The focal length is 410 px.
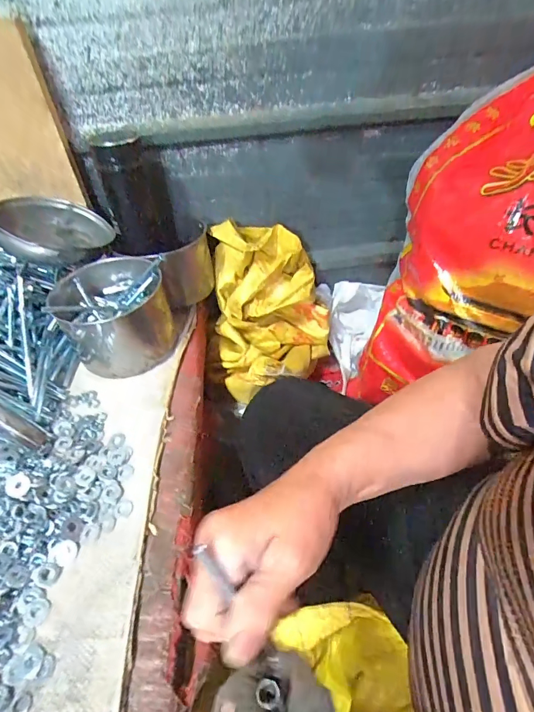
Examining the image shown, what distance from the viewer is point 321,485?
0.903 feet

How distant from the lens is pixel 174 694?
0.927ft

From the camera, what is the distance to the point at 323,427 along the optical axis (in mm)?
562

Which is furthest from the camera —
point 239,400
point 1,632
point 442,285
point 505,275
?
point 239,400

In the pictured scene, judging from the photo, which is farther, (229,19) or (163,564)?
(229,19)

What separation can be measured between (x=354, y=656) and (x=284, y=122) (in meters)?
0.644

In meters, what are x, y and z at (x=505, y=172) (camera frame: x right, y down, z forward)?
(0.268, -0.206, 0.459)

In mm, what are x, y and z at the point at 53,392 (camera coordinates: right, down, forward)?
(-253, 43, 485)

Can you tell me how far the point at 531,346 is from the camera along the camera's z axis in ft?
0.909

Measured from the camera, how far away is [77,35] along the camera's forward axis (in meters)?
0.458

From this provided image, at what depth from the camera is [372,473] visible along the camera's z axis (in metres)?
0.301

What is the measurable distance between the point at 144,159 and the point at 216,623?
539 millimetres

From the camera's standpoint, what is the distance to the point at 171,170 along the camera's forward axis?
0.576 meters

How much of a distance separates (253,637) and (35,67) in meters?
0.590

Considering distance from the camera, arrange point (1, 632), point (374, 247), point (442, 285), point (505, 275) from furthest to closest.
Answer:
point (374, 247)
point (442, 285)
point (505, 275)
point (1, 632)

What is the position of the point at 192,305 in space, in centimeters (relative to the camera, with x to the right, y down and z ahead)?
(-10.7, -7.2, 58.8)

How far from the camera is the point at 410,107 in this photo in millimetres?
552

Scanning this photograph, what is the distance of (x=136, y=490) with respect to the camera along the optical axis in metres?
0.392

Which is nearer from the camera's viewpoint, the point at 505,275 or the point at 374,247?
the point at 505,275

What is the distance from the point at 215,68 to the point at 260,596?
1.807 feet

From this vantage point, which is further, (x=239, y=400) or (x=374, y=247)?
(x=374, y=247)

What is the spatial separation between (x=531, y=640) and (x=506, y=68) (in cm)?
69.1

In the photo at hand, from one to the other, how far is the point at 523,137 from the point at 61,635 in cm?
67.8
